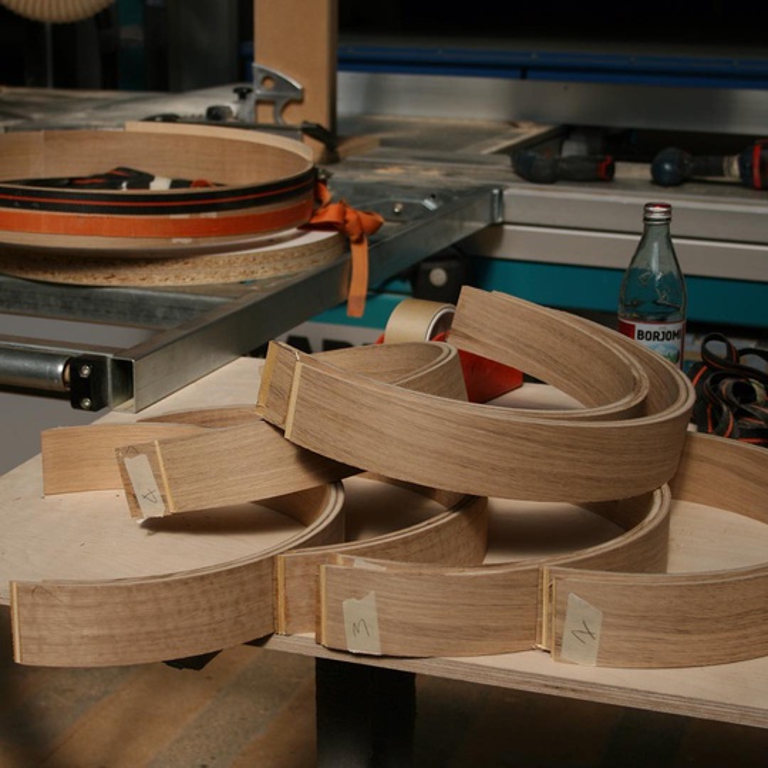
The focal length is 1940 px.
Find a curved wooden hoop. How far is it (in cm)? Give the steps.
Location: (498, 430)
Endpoints: (259, 408), (686, 421)
Apparent size = √((686 - 259)² + (421 - 408)²) = 427 px
True size ≈ 31.2 cm
Depth = focal length · true size / apparent size = 1940 · 31.2 / 427 = 141.8 cm
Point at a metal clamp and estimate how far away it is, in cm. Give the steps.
Location: (268, 93)
Endpoints: (235, 105), (299, 83)
Apparent size = √((299 - 235)² + (105 - 83)²) = 68 px
True size ≈ 8.8 cm
Depth = focal length · true size / apparent size = 1940 · 8.8 / 68 = 251.1 cm
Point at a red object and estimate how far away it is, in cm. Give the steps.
Location: (482, 374)
Endpoints: (381, 334), (515, 388)
Apparent size = √((515 - 381)² + (388 - 334)²) = 144 px
True size ≈ 13.1 cm
Depth = focal length · true size / apparent size = 1940 · 13.1 / 144 = 176.5 cm
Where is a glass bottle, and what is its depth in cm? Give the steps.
Location: (654, 289)
Endpoints: (652, 204), (656, 352)
Apparent size = √((656 - 652)² + (352 - 204)²) = 148 px
True size ≈ 14.3 cm
Depth = focal length · true size / apparent size = 1940 · 14.3 / 148 = 187.4 cm
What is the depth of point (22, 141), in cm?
218.0
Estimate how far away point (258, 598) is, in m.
1.377
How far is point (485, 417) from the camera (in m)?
1.393
